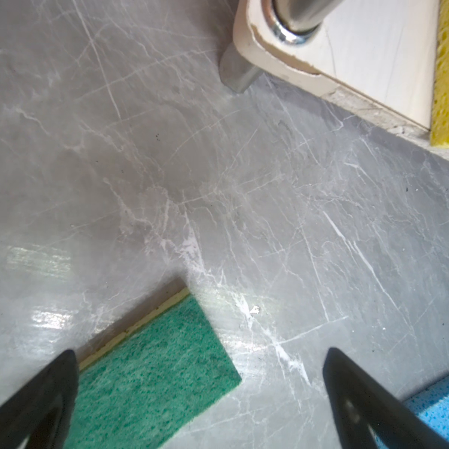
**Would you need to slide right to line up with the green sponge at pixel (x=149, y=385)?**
No

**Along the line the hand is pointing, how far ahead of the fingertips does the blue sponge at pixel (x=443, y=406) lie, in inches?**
3

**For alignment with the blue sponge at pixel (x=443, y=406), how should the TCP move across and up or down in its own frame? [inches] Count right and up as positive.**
9, -7

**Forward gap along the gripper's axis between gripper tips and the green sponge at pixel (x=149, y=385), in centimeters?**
3

